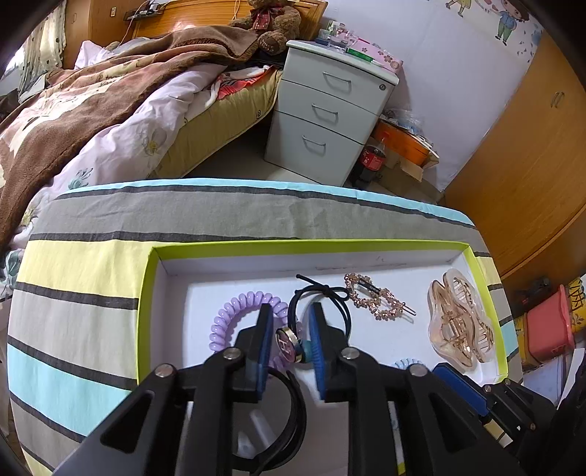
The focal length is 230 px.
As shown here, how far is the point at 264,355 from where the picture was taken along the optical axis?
81 millimetres

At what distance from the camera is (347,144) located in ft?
2.571

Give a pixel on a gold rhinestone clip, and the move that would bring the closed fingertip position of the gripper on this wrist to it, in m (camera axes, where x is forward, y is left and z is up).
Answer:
(374, 298), offset (0.025, -0.062, 0.001)

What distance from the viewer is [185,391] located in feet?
0.208

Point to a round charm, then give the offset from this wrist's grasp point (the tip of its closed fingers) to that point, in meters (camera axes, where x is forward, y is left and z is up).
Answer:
(286,344), offset (-0.022, 0.001, -0.012)

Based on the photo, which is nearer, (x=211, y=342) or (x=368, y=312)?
(x=211, y=342)

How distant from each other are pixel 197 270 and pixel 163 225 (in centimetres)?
5.4

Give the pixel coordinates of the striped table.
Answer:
(92, 285)

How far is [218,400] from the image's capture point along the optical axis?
54 millimetres

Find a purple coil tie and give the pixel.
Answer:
(234, 311)

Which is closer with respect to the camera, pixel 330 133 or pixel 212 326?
pixel 212 326

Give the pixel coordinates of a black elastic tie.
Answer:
(342, 308)

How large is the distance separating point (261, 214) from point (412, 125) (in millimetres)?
1137

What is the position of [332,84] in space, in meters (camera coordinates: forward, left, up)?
(0.609, -0.148, 0.579)

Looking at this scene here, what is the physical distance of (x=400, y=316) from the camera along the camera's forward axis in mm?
155

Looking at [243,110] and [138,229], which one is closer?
[138,229]

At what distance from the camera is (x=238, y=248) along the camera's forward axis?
124mm

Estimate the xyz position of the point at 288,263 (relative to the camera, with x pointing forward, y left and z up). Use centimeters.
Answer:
(14.3, 0.1, -0.7)

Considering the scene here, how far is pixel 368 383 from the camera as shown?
61mm

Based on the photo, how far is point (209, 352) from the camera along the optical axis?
11.4 cm

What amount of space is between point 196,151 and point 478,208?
1130 mm

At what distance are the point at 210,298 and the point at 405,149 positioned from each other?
42.94 inches
